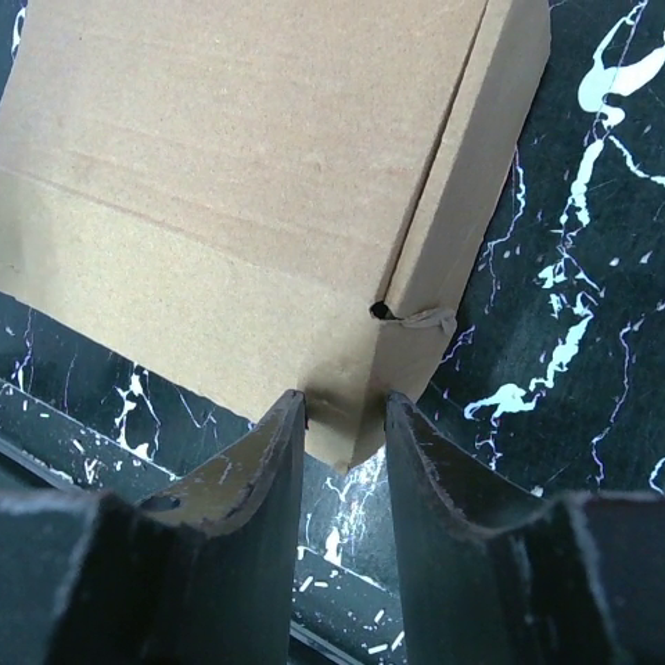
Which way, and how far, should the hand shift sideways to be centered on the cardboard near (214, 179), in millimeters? left by 38 mm
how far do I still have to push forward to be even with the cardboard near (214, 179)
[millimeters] around 52 mm
